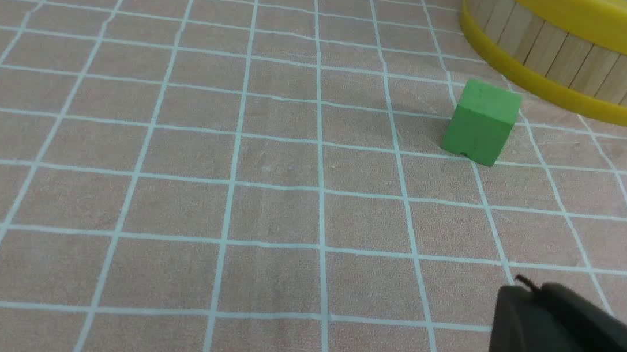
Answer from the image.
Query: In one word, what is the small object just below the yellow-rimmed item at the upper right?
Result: Block
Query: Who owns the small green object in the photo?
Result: Can't tell from the photo
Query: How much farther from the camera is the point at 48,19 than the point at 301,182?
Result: 3.0 inches
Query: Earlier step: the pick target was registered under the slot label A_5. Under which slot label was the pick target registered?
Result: A_5
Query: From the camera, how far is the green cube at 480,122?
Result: 12.1 inches
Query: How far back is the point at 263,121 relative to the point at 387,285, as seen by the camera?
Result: 2.9 inches
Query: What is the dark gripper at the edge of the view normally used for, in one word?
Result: Grasping
